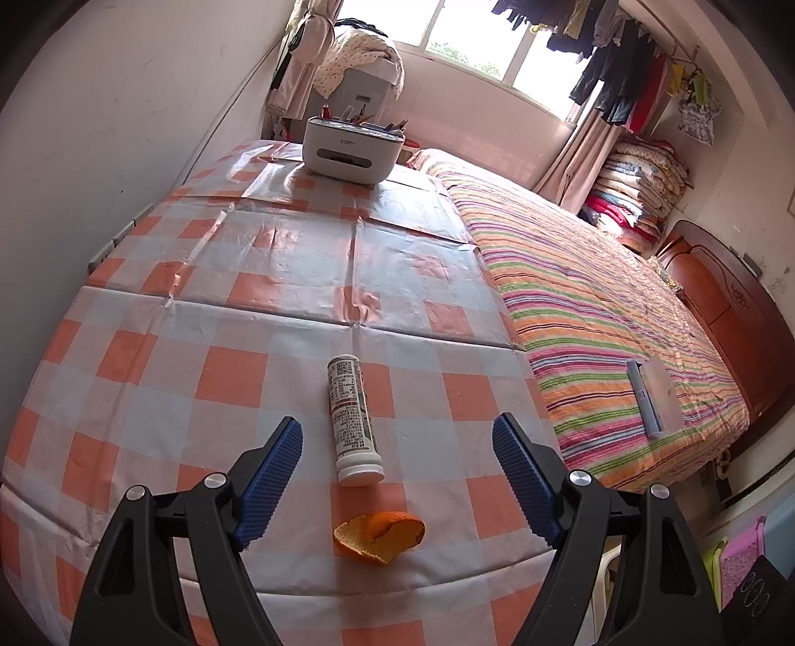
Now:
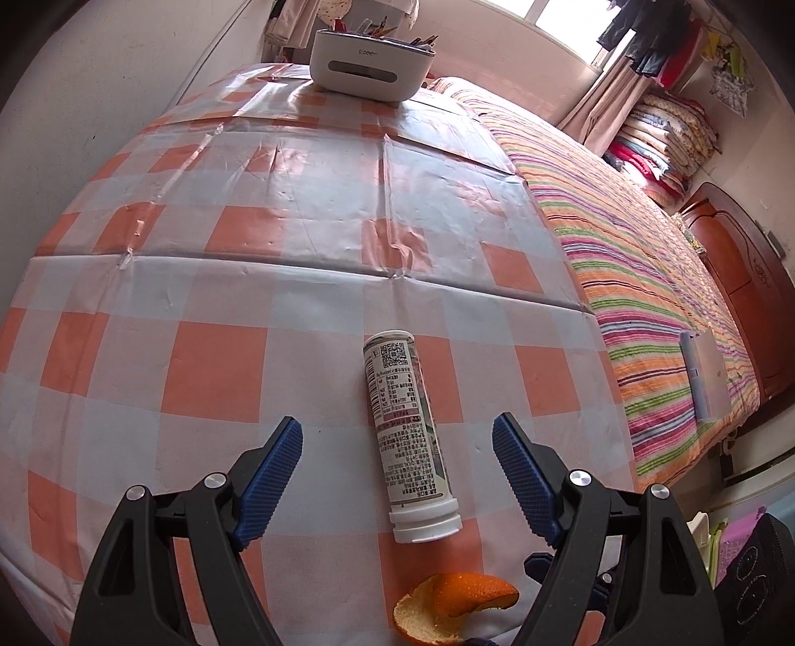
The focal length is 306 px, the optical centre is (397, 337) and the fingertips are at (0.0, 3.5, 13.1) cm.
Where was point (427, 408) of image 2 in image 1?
[362, 399]
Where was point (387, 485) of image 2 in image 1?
[336, 446]
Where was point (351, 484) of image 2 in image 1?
[313, 450]
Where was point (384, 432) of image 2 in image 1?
[335, 412]
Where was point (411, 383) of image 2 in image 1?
[353, 384]
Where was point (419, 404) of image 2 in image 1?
[357, 396]
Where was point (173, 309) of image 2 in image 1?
[204, 337]
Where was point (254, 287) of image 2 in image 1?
[259, 328]
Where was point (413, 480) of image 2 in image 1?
[349, 438]
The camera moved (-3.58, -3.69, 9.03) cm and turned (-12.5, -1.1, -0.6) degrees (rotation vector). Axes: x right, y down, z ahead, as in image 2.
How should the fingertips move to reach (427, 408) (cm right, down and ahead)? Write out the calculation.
Same point in image 1: (362, 399)
Lens distortion: small
Corrected for the turn = (362, 399) rotated by (12.5, 1.1, 0.6) degrees = (368, 331)
Shift in y = 331 − 408 = -77 px
Pixels from centre = 331 − 337 = -6 px
Depth = (focal length × move down − pixels from centre × move ahead) ÷ shift = (306 × (-3.69) − (-6) × 9.03) ÷ (-77) = (-1129.14 − (-54.18)) ÷ (-77) = -1074.96 ÷ (-77) = 14.0 cm
Right of the camera = (x − centre x) × depth ÷ focal length = (427 − 397) × 14.0 ÷ 306 = 1.4 cm
Down from the camera = (y − centre y) × depth ÷ focal length = (408 − 337) × 14.0 ÷ 306 = 3.2 cm
From the fingertips = (right, down, depth) − fingertips = (1.4, 3.2, 14.0) − (0.0, 3.5, 13.1) = (1.4, -0.3, 0.9) cm
Would the fingertips close on that exact spot? maybe
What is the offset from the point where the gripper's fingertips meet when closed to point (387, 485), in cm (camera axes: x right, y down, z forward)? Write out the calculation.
Same point in image 1: (336, 446)
Lens distortion: small
Corrected for the turn = (336, 446) rotated by (12.5, 1.1, 0.6) degrees = (344, 374)
Shift in y = 374 − 485 = -111 px
Pixels from centre = 374 − 337 = 37 px
Depth = (focal length × move down − pixels from centre × move ahead) ÷ shift = (306 × (-3.69) − 37 × 9.03) ÷ (-111) = (-1129.14 − 334.11) ÷ (-111) = -1463.25 ÷ (-111) = 13.2 cm
Right of the camera ≈ -0.5 cm
Down from the camera ≈ 7.0 cm
From the fingertips = (right, down, depth) − fingertips = (-0.5, 7.0, 13.2) − (0.0, 3.5, 13.1) = (-0.5, 3.5, 0.1) cm
Would the fingertips close on that exact spot? no
